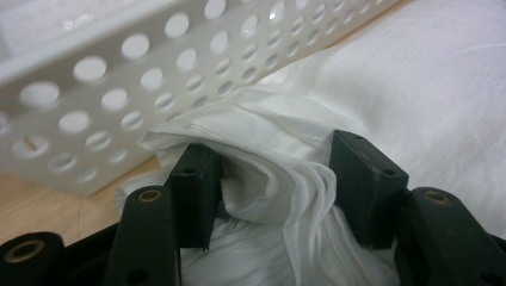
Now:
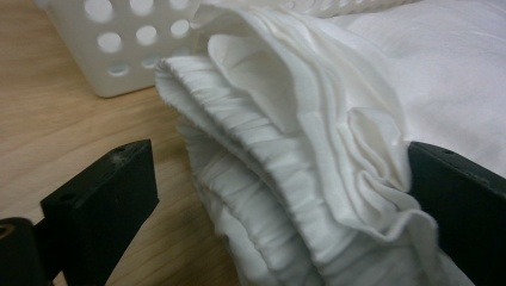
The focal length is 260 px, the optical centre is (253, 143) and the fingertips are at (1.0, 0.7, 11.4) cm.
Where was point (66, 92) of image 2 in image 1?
[50, 199]
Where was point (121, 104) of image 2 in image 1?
[104, 198]
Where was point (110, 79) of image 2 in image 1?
[82, 184]
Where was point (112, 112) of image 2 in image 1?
[98, 209]
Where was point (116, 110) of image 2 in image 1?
[100, 206]
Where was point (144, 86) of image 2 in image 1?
[122, 173]
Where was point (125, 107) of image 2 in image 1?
[109, 201]
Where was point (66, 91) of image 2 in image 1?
[50, 197]
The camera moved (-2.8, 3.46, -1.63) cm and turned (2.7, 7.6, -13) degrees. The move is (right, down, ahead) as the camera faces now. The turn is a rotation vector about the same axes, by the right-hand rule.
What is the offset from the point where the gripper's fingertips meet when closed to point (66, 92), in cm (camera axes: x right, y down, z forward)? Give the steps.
In image 1: (50, 199)
Lens distortion: small
Without the rotation = (50, 199) rotated by (-2.7, -7.6, 13) degrees = (-25, 162)
Shift in x = -25 − 66 = -91 px
Pixels from centre = -25 − 253 = -278 px
Depth = (focal length × move right − pixels from centre × move ahead) / shift = (260 × (-2.8) − (-278) × (-1.63)) / (-91) = (-728 − 453.14) / (-91) = -1181.14 / (-91) = 13.0 cm
Right of the camera ≈ -9.5 cm
Down from the camera ≈ -2.6 cm
From the fingertips = (right, down, depth) − fingertips = (-9.5, -2.6, 13.0) − (1.0, 0.7, 11.4) = (-10.5, -3.3, 1.6) cm
Between the fingers? no
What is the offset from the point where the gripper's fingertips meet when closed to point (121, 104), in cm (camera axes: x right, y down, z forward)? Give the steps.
In image 1: (104, 198)
Lens distortion: small
Without the rotation = (104, 198) rotated by (-2.7, -7.6, 13) degrees = (41, 174)
Shift in x = 41 − 121 = -80 px
Pixels from centre = 41 − 253 = -212 px
Depth = (focal length × move right − pixels from centre × move ahead) / shift = (260 × (-2.8) − (-212) × (-1.63)) / (-80) = (-728 − 345.56) / (-80) = -1073.56 / (-80) = 13.4 cm
Right of the camera = (x − centre x) × depth / focal length = (121 − 253) × 13.4 / 260 = -6.8 cm
Down from the camera = (y − centre y) × depth / focal length = (104 − 143) × 13.4 / 260 = -2.0 cm
From the fingertips = (right, down, depth) − fingertips = (-6.8, -2.0, 13.4) − (1.0, 0.7, 11.4) = (-7.8, -2.7, 2.0) cm
Between the fingers? no
